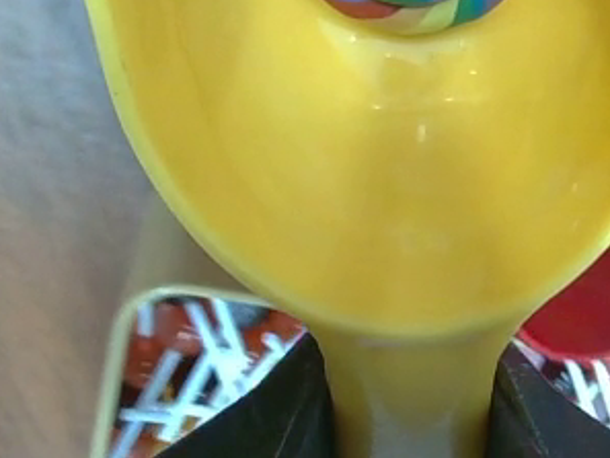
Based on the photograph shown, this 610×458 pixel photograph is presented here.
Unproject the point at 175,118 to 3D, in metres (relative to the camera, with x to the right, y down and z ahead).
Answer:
(-0.013, -0.012, 0.088)

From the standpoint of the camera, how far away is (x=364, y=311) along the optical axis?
9.2 cm

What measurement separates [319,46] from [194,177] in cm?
2.6

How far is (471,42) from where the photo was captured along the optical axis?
103 millimetres

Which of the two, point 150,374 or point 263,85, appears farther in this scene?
point 150,374

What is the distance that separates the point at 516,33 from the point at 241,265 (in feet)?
0.149

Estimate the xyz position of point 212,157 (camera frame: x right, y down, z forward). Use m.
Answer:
(-0.010, -0.008, 0.092)

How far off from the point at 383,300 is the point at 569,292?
83mm

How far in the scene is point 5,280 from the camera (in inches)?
7.90

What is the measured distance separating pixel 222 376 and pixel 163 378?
0.046 ft

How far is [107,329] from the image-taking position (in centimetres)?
20.9

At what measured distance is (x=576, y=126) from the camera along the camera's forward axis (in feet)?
0.307

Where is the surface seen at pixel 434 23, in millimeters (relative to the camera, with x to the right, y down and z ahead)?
(16, -26, 102)

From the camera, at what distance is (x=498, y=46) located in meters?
0.102

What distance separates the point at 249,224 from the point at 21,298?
0.128 metres

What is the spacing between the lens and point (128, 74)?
3.17 inches

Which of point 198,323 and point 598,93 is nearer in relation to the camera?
point 598,93

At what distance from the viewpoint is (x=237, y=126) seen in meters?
0.095

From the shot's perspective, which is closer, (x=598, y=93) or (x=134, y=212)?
(x=598, y=93)

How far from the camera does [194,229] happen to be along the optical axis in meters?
0.089

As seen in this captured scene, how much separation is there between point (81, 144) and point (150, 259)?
4.1 centimetres
